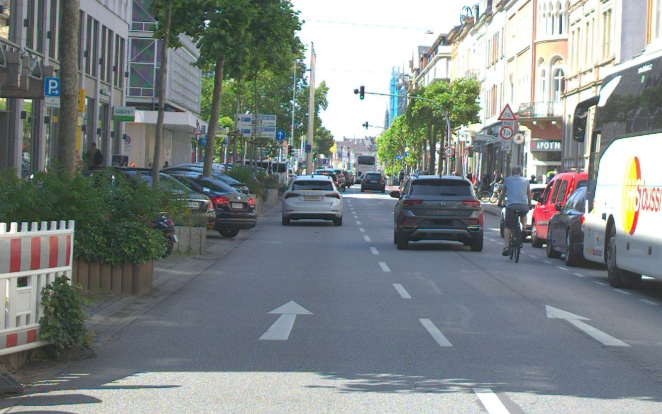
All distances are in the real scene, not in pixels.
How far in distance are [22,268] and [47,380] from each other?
2.77ft

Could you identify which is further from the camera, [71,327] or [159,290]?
[159,290]

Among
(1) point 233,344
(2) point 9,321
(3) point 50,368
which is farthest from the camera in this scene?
(1) point 233,344

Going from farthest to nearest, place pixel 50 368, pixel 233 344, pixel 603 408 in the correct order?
pixel 233 344
pixel 50 368
pixel 603 408

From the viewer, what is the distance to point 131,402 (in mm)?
11315

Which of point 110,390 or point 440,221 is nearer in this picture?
point 110,390

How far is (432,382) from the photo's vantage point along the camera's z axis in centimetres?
1273

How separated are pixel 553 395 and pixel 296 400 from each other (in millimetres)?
1848

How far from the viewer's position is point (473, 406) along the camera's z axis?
446 inches

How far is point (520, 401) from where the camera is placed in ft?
37.9

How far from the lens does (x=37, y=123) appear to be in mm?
61547

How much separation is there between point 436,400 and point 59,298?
11.2 ft

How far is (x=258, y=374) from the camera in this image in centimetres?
1301

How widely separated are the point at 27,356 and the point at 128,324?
14.5ft

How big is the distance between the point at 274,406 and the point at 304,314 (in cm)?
746

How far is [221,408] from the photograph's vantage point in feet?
36.2

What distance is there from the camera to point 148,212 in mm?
22381

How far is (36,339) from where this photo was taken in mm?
13013

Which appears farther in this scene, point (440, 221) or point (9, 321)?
point (440, 221)

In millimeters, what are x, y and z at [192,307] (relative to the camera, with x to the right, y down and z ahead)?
(-1564, 1135, 19230)

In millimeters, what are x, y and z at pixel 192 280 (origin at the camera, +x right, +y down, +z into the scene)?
(-1985, 1041, 24440)

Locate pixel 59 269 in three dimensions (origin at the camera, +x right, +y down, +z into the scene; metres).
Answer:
(-2.12, 0.48, 13.28)

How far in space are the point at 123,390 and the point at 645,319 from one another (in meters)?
8.66
